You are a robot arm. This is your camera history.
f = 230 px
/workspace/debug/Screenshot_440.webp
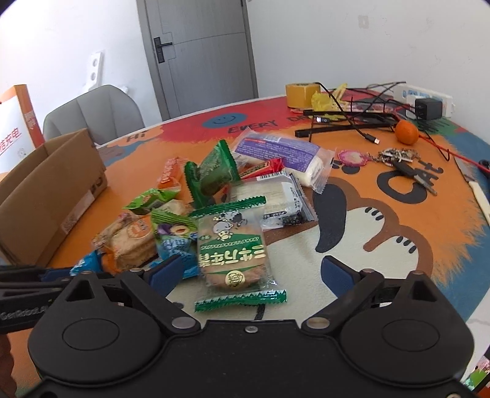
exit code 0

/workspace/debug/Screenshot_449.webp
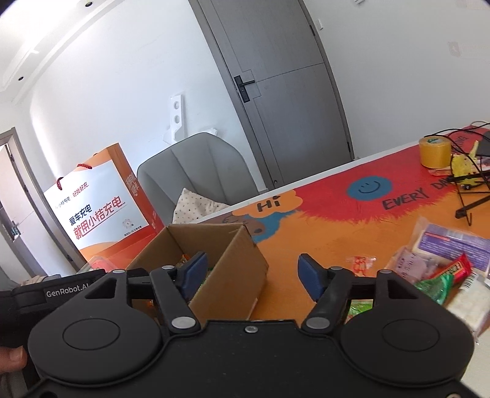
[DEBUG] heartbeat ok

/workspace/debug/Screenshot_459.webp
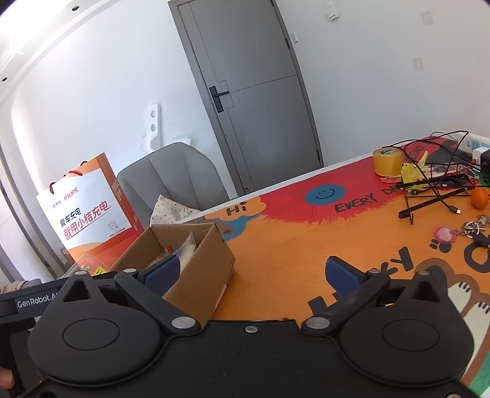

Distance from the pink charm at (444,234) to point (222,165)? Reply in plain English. I'd say 188.5 cm.
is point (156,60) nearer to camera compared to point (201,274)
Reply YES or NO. NO.
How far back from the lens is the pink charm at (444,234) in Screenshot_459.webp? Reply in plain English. 27.1 cm from the camera.
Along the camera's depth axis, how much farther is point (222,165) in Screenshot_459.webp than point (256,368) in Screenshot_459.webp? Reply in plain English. 198.4 cm.
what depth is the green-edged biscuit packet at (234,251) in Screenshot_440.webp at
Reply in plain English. 15.7 cm or so.
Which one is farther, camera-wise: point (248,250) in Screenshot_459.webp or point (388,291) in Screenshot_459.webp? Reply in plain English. Point (248,250) in Screenshot_459.webp is further away.
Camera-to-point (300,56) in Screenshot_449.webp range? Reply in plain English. Roughly 157.0 cm from the viewpoint.
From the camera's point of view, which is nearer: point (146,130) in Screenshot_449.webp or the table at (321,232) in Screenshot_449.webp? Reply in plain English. The table at (321,232) in Screenshot_449.webp is the nearer one.
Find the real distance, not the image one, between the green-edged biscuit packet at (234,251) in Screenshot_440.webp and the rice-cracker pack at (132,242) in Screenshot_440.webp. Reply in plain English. Looks like 9.3 cm.
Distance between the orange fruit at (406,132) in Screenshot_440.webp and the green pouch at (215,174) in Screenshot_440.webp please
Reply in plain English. Just about 30.3 cm.
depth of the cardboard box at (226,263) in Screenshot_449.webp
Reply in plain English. Approximately 23.2 cm.
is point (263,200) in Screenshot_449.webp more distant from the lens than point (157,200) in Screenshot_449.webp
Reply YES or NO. NO.
